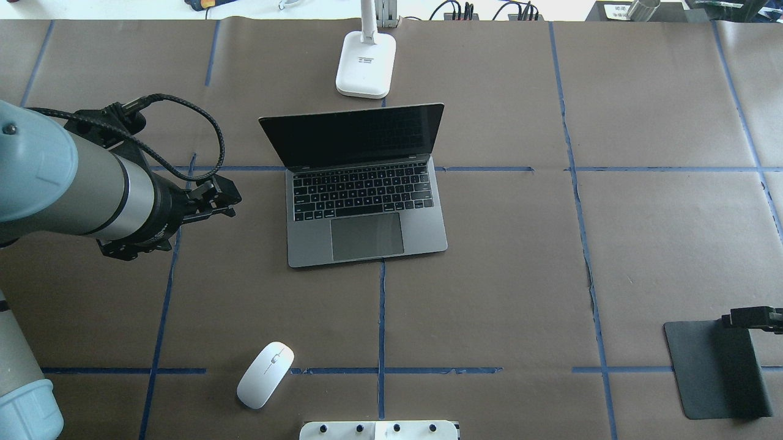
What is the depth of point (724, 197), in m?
0.886
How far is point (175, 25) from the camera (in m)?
1.031
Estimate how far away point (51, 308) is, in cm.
78.9
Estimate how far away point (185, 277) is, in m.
0.814
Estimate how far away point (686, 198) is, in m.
0.883
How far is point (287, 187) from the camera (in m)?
0.871
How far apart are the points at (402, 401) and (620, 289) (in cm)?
46.0
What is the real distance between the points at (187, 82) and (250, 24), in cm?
20.8
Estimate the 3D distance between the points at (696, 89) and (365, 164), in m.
0.777
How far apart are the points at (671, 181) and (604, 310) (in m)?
0.329
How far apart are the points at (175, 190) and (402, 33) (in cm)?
76.3
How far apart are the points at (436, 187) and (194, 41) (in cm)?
68.2
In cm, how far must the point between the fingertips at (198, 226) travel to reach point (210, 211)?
7.7
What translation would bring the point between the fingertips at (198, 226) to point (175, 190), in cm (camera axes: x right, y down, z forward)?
3.5, -3.8, -12.9
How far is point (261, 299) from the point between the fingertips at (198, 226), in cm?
27.4
